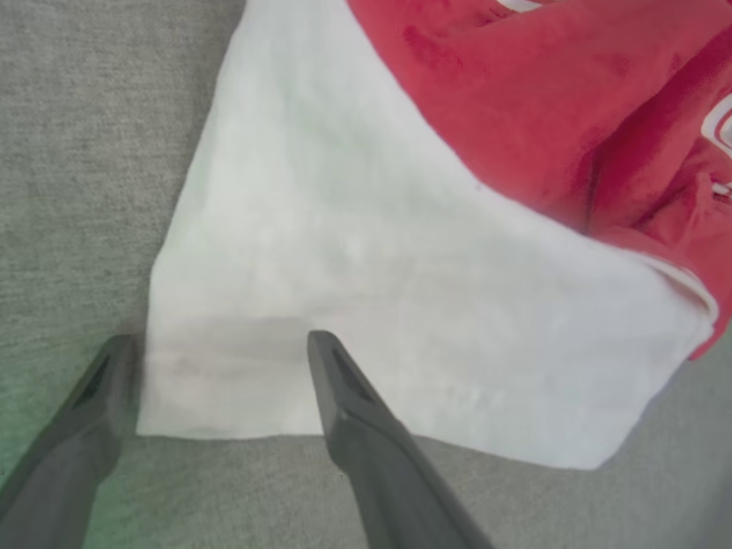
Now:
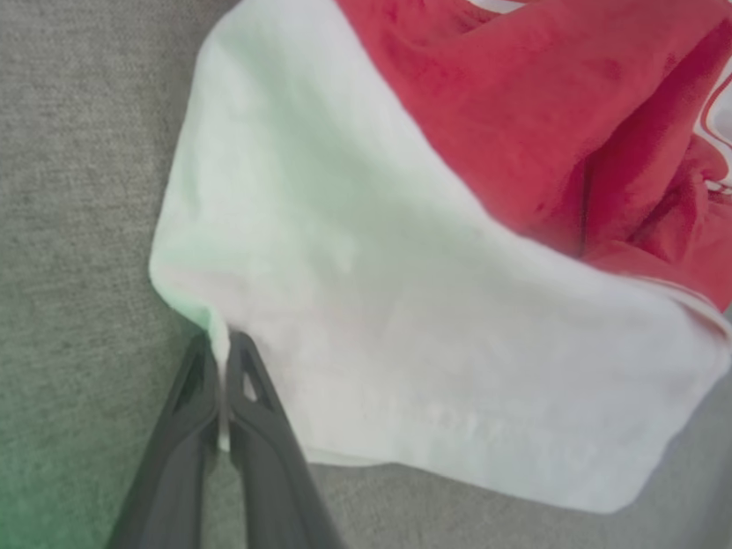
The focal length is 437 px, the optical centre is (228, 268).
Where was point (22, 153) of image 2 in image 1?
[82, 106]
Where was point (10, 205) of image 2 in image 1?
[69, 149]
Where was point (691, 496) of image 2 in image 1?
[685, 492]
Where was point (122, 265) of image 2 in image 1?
[160, 208]
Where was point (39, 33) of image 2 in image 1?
[100, 5]
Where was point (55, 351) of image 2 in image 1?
[100, 275]
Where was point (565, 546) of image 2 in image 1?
[553, 516]
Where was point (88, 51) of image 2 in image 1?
[141, 24]
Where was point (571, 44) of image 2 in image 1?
[581, 42]
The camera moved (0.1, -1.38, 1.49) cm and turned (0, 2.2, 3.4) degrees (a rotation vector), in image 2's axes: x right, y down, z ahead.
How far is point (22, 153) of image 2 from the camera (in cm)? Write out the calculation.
Match in image 1: (82, 106)
Lens distortion: small
Corrected for the turn = (82, 106) rotated by (0, -2.2, -3.4) degrees = (54, 113)
Shift in y = 113 - 153 = -40 px
Pixels from centre = 113 - 268 = -155 px
Depth = (focal length × move down - pixels from centre × move ahead) / shift = (437 × (-1.38) - (-155) × 1.49) / (-40) = (-603.06 - (-230.95)) / (-40) = -372.11 / (-40) = 9.3 cm
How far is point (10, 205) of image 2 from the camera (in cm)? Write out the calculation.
Match in image 1: (69, 149)
Lens distortion: small
Corrected for the turn = (69, 149) rotated by (0, -2.2, -3.4) degrees = (43, 157)
Shift in y = 157 - 205 = -48 px
Pixels from centre = 157 - 268 = -111 px
Depth = (focal length × move down - pixels from centre × move ahead) / shift = (437 × (-1.38) - (-111) × 1.49) / (-48) = (-603.06 - (-165.39)) / (-48) = -437.67 / (-48) = 9.1 cm
